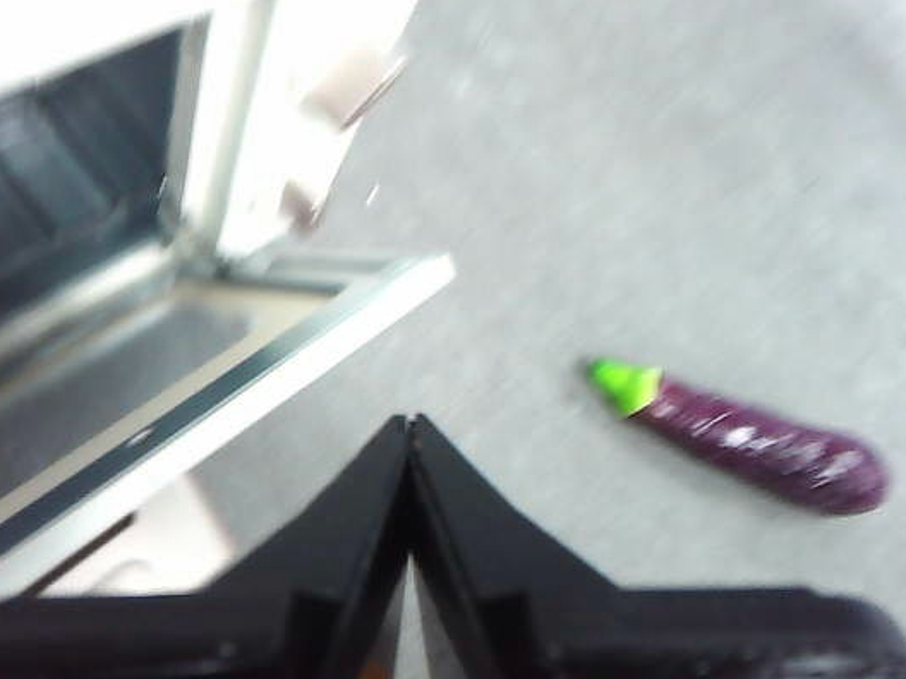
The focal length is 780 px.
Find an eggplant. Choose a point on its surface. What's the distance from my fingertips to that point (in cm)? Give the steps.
Where the fingertips would meet: at (413, 471), depth ≈ 12.3 cm
Eggplant: at (824, 470), depth ≈ 41.1 cm
Forward = object depth − fingertip depth = 41.1 − 12.3 = 28.8 cm
Right of the fingertips ≈ 21.7 cm
Down from the fingertips ≈ 6.8 cm
Straight-line distance = √(forward² + right² + down²) = √(28.8² + 21.7² + 6.8²) = 36.7 cm
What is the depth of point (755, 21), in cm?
59.8
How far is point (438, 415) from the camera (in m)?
0.378
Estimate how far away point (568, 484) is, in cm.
38.7
